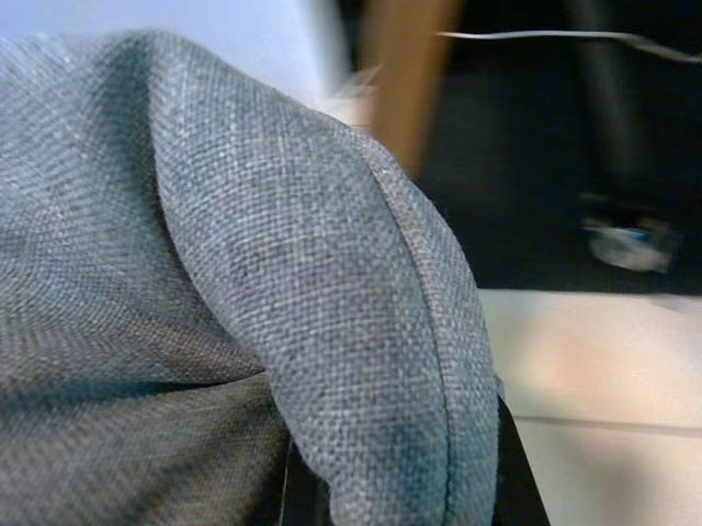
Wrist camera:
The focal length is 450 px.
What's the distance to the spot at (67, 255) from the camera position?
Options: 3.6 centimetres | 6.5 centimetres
6.5 centimetres
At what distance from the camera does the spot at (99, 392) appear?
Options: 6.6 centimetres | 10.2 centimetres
6.6 centimetres
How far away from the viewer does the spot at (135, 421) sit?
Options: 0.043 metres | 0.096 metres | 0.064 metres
0.064 metres
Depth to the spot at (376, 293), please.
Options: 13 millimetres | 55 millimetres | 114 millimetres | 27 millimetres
55 millimetres
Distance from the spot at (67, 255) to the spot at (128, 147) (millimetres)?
18 millimetres
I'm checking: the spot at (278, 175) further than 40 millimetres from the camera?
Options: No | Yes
Yes
